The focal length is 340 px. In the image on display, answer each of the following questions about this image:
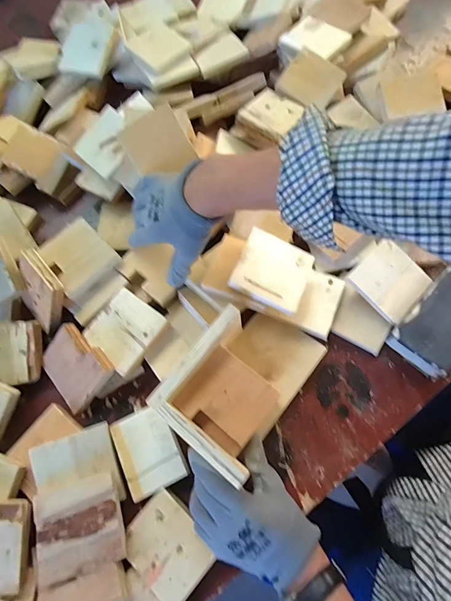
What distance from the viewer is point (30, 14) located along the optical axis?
0.765m

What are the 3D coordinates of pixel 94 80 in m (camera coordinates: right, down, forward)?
(-0.233, -0.392, 0.613)

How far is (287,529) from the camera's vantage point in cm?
34.4

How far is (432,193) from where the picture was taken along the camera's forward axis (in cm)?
24.8

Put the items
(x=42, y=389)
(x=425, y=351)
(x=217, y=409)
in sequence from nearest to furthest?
(x=217, y=409)
(x=425, y=351)
(x=42, y=389)

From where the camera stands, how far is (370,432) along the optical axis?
0.420 metres

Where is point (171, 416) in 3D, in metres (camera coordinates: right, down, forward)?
(-0.056, 0.120, 0.356)

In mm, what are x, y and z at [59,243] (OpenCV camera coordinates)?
(-232, -81, 482)

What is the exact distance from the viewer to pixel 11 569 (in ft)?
1.185

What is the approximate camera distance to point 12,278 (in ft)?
1.551

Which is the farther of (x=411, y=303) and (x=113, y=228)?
(x=113, y=228)

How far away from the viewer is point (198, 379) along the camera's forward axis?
1.285 feet

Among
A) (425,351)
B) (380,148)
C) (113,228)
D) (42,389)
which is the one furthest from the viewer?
(113,228)

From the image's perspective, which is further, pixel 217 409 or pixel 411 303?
pixel 411 303

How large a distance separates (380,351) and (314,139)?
29.3 cm

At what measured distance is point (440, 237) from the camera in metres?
0.250

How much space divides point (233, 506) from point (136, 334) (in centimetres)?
23.0

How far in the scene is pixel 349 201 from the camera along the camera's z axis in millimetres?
274

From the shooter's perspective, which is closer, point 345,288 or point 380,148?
point 380,148

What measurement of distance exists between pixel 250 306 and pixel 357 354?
15.8cm

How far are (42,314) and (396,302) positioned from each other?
48.3 centimetres

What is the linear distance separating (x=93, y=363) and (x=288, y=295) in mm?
256

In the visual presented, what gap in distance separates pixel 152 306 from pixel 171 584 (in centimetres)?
30.9
